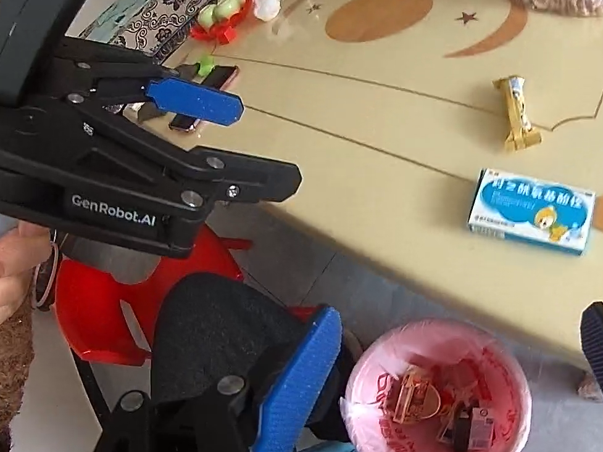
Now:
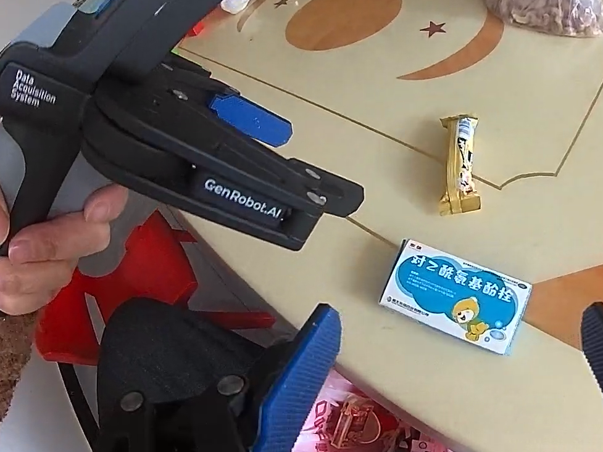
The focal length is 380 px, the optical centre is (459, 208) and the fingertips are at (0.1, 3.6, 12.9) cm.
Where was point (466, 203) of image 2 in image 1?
[529, 139]
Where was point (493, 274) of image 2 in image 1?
[563, 188]
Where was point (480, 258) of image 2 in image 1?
[549, 177]
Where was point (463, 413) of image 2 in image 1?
[551, 313]
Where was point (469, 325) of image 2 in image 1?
[550, 229]
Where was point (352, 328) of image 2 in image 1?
[439, 254]
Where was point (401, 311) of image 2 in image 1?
[489, 226]
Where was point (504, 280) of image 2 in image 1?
[573, 191]
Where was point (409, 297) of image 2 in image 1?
[495, 213]
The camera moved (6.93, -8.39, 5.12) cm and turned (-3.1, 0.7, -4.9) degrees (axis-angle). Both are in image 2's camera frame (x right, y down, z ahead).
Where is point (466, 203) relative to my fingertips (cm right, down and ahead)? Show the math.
In image 1: (529, 139)
Lens distortion: small
Without the rotation = (529, 139) rotated by (3.1, -0.7, 4.9) degrees = (532, 124)
Parallax in y = 124 - 203 = -79 px
Pixels from centre = 124 - 208 = -84 px
Depth = (focal length · move down - pixels from centre · move ahead) / parallax = (380 · (-8.39) - (-84) · 5.12) / (-79) = (-3188.2 - (-430.08)) / (-79) = -2758.12 / (-79) = 34.9 cm
Right of the camera = (x - centre x) · depth / focal length = (466 - 459) · 34.9 / 380 = 0.6 cm
Down from the camera = (y - centre y) · depth / focal length = (203 - 208) · 34.9 / 380 = -0.5 cm
Offset = (right, down, depth) - fingertips = (0.6, -0.5, 34.9) - (0.1, 3.6, 12.9) = (0.5, -4.1, 22.0) cm
Between the fingers? no
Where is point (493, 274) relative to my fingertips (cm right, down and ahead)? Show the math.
In image 1: (563, 188)
Lens distortion: small
Without the rotation = (563, 188) rotated by (3.1, -0.7, 4.9) degrees = (561, 176)
Parallax in y = 176 - 274 = -98 px
Pixels from centre = 176 - 208 = -32 px
Depth = (focal length · move down - pixels from centre · move ahead) / parallax = (380 · (-8.39) - (-32) · 5.12) / (-98) = (-3188.2 - (-163.84)) / (-98) = -3024.36 / (-98) = 30.9 cm
Right of the camera = (x - centre x) · depth / focal length = (493 - 459) · 30.9 / 380 = 2.8 cm
Down from the camera = (y - centre y) · depth / focal length = (274 - 208) · 30.9 / 380 = 5.4 cm
Offset = (right, down, depth) - fingertips = (2.8, 5.4, 30.9) - (0.1, 3.6, 12.9) = (2.7, 1.8, 18.0) cm
Between the fingers? no
